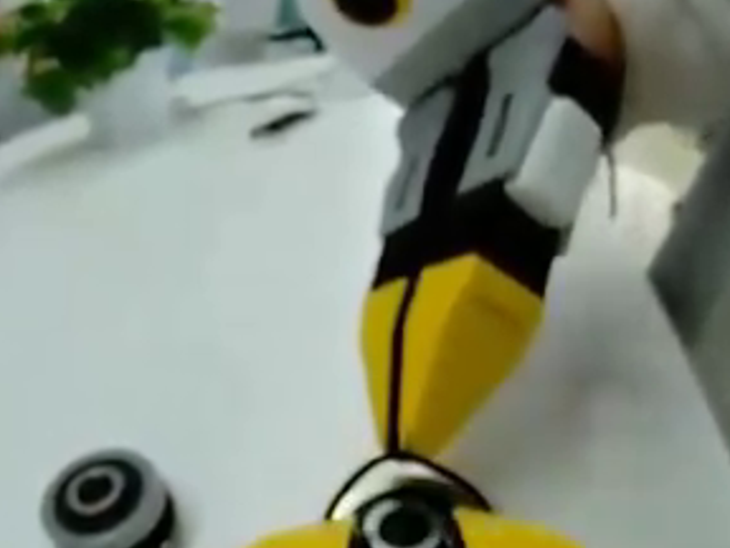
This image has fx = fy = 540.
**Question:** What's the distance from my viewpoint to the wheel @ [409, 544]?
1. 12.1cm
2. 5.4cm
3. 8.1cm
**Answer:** 1.

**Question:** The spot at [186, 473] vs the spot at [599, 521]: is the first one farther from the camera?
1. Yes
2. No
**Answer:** 1.

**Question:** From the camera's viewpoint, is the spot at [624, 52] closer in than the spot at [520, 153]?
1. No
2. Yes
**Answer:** 1.

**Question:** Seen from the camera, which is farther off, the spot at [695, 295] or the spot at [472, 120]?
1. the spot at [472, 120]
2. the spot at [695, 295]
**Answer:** 2.

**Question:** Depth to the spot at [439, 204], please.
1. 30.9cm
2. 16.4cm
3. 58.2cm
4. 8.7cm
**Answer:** 2.

